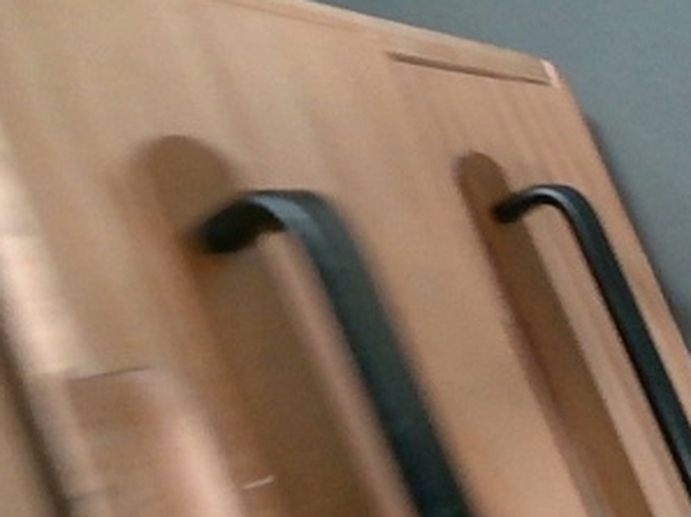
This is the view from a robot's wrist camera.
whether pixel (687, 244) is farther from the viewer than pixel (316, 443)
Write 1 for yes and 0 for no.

1

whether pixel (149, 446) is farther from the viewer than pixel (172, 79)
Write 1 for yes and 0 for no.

0

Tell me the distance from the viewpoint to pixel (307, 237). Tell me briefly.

Depth: 18.9 centimeters.

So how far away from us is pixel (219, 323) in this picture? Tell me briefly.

Somewhere near 19.1 centimeters.

